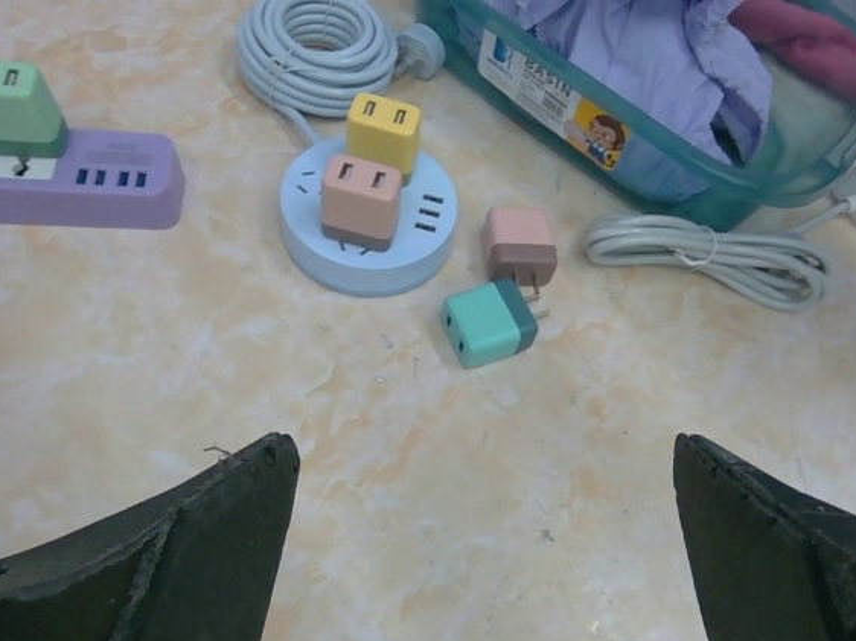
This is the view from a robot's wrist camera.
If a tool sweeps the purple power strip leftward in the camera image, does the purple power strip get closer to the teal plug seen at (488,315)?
No

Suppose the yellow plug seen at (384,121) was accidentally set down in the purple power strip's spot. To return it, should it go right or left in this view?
Right

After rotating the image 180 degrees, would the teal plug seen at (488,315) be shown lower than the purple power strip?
No

